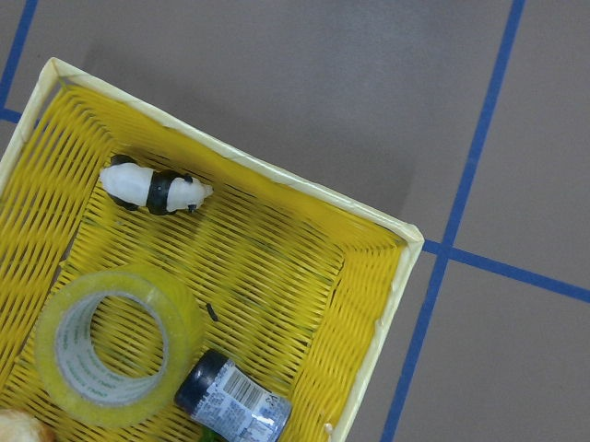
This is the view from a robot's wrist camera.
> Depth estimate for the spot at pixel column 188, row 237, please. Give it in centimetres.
Approx. 35.5 centimetres
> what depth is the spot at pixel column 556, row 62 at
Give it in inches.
Approx. 14.1 inches
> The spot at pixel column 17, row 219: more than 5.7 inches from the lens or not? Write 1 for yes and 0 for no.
1
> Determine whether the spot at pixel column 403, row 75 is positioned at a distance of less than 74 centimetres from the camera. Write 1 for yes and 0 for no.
1
